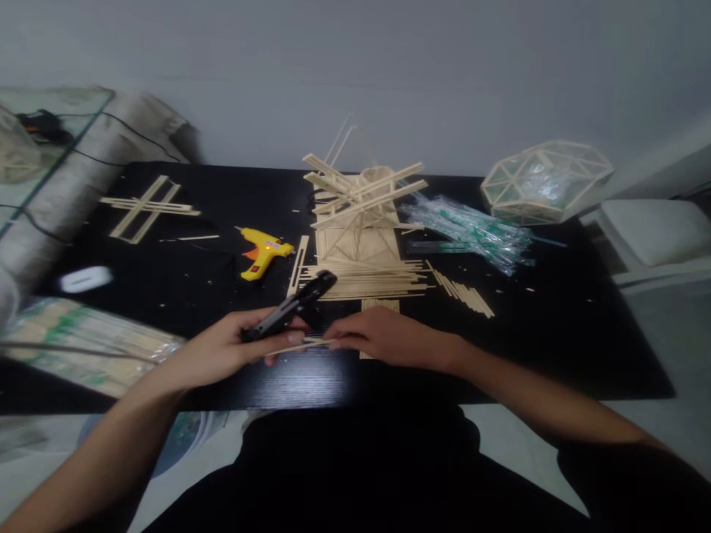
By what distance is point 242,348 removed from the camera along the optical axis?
22.7 centimetres

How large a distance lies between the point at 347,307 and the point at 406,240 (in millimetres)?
205

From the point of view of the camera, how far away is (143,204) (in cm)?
43.6

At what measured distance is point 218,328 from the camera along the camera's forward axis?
240 millimetres

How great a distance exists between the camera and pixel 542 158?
356 mm

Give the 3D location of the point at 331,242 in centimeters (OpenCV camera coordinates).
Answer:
(-4.4, -6.0, 44.5)

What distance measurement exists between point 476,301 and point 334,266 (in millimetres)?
261

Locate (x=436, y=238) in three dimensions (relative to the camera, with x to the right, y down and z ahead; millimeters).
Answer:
(164, -75, 463)

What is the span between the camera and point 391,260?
42.8 centimetres

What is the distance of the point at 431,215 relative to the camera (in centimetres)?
46.3

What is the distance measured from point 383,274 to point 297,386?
377 mm

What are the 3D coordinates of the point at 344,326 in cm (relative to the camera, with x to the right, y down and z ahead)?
(-1.1, 9.0, 27.2)

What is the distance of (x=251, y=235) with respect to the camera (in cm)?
43.8

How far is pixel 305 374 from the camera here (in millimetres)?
523

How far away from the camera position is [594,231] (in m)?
1.234
